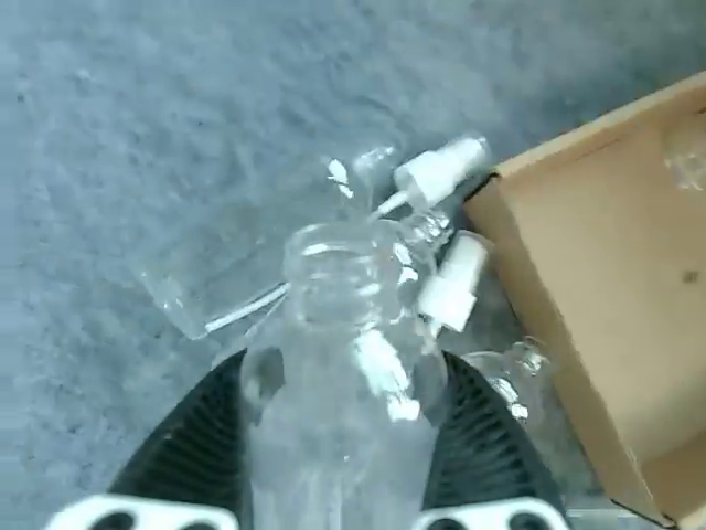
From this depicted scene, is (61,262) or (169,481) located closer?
(169,481)

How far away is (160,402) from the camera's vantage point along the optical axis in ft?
0.661

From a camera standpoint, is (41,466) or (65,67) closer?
(41,466)

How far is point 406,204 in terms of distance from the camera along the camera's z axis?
0.759ft

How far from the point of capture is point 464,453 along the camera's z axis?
0.297 feet

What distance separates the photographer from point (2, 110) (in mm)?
213

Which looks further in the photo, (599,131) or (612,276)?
(612,276)

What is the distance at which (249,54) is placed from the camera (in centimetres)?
23.4

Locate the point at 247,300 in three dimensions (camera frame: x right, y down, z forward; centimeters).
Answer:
(-5.0, 1.5, 21.3)

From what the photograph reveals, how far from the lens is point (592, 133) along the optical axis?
20.5 centimetres

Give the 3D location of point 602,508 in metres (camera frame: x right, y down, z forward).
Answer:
(0.104, 0.106, 0.218)

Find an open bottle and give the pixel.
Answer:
(332, 277)

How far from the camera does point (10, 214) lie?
20.6 cm

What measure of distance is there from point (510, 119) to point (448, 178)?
0.189 feet

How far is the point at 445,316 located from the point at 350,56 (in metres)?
0.133

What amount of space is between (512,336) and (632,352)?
58 mm

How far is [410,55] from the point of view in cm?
24.5

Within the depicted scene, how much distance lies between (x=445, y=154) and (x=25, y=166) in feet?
0.588
